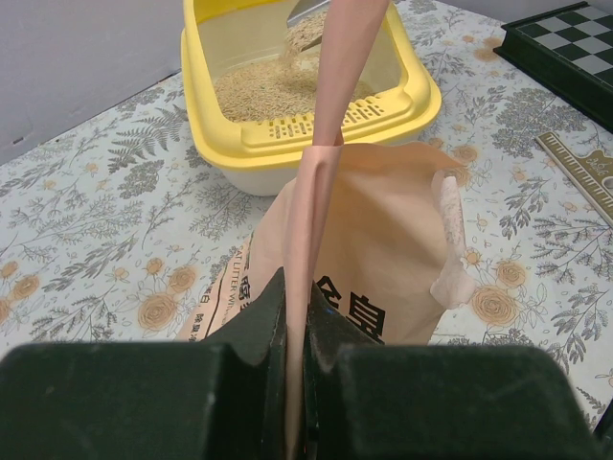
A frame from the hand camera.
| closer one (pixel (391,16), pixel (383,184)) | Pixel (383,184). |
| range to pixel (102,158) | 52 cm. |
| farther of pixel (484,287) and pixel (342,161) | Pixel (484,287). |
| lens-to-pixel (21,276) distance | 42 cm. |
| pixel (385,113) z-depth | 38 cm. |
